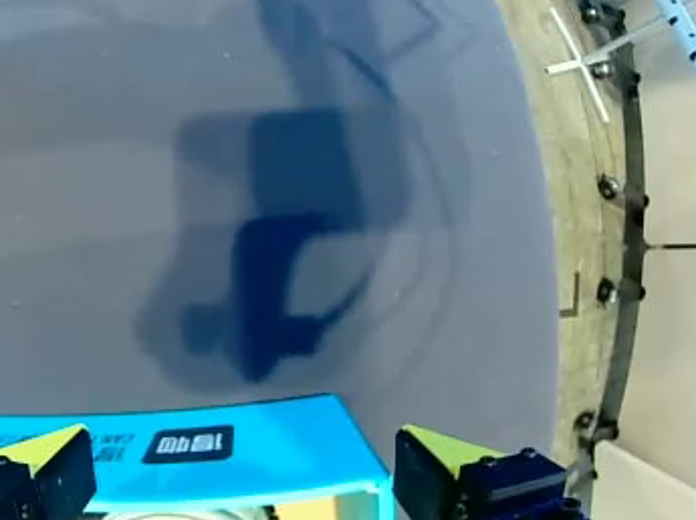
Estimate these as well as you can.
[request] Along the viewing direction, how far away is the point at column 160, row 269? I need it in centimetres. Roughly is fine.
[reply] Roughly 30 cm
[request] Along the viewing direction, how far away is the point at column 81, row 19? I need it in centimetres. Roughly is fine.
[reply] Roughly 28 cm
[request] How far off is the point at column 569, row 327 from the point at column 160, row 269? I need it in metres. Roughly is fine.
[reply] Roughly 1.40 m
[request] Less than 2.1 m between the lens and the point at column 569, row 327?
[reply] Yep
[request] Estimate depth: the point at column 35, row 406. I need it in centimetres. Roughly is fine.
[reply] Roughly 27 cm
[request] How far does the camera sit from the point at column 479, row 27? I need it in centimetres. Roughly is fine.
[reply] Roughly 37 cm
